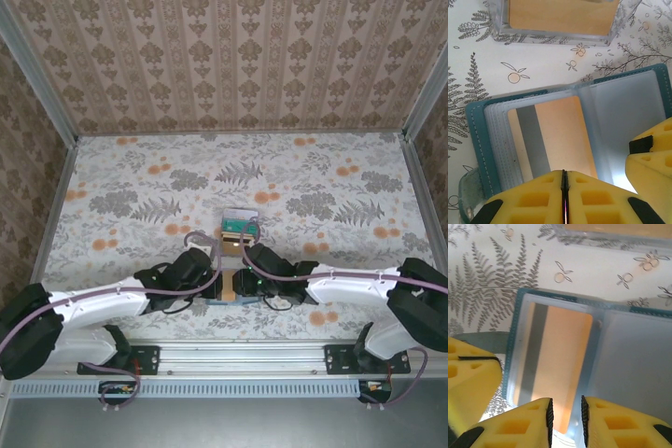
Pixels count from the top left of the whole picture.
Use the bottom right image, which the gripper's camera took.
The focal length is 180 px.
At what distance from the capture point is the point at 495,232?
179 mm

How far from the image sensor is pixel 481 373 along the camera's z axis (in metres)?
0.10

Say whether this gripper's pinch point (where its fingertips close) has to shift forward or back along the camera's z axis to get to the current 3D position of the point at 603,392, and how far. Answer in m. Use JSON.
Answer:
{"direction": "forward", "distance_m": 0.020}

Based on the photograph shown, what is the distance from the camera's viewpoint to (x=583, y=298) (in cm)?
13.2

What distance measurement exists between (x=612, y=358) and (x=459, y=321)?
0.607 feet

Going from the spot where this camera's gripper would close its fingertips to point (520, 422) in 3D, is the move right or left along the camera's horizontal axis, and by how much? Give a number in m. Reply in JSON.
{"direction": "left", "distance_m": 0.019}

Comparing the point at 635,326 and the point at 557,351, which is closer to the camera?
the point at 635,326

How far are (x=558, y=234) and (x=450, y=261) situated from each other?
6.15 inches

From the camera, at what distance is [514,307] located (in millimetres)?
168

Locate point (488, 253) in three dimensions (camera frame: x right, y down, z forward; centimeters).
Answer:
(-7.3, -8.4, 18.6)

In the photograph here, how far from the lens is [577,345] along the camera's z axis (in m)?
0.12

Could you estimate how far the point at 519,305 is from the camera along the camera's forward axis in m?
0.15

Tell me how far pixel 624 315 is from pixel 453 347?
0.10 meters

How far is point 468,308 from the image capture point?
8.11 inches

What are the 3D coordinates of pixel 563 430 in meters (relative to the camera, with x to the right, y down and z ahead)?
(0.002, 0.069, 0.131)

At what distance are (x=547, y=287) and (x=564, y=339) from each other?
1.95 inches

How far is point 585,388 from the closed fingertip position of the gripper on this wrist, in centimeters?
3.0

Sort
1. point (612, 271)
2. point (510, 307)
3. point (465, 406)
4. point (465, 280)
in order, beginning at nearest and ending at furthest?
point (465, 406)
point (612, 271)
point (510, 307)
point (465, 280)

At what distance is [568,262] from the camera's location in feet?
0.45

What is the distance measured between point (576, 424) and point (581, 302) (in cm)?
8.7

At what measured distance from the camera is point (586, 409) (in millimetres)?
78

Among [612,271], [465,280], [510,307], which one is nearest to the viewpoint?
[612,271]

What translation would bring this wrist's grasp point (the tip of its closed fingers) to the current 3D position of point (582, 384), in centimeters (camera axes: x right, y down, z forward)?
(1.1, -0.4, 2.7)

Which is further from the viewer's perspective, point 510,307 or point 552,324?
point 510,307

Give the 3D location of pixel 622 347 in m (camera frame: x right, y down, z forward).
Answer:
(0.037, 0.007, 0.107)

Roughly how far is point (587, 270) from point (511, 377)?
0.11 metres
